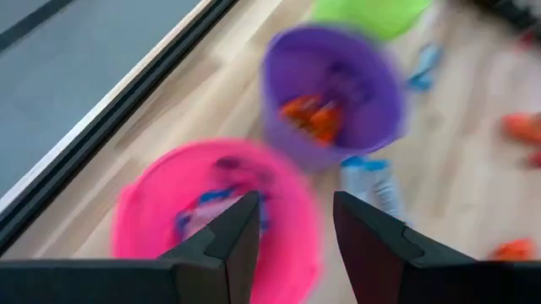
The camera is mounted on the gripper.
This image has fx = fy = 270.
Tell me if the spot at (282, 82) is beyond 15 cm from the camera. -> yes
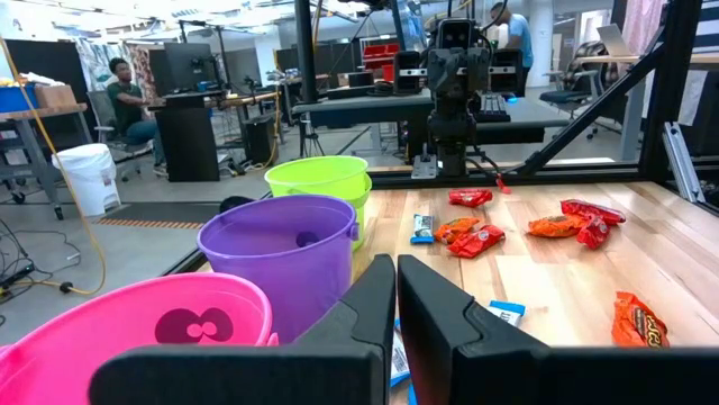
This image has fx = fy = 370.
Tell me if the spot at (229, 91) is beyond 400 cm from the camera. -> yes
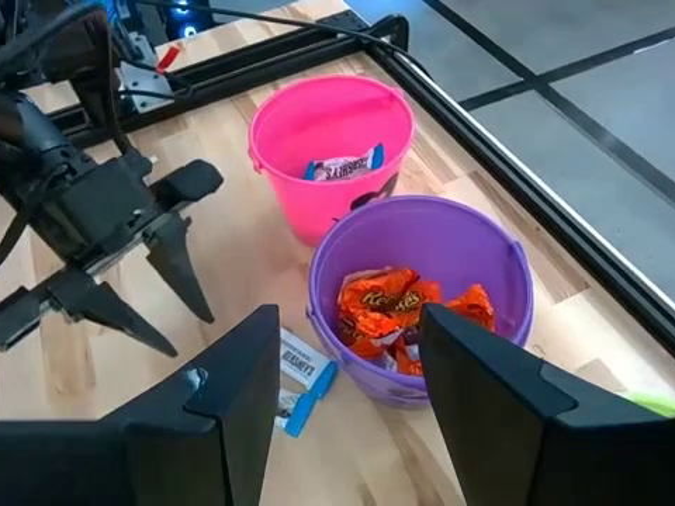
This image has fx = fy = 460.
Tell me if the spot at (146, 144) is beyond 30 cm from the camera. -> yes
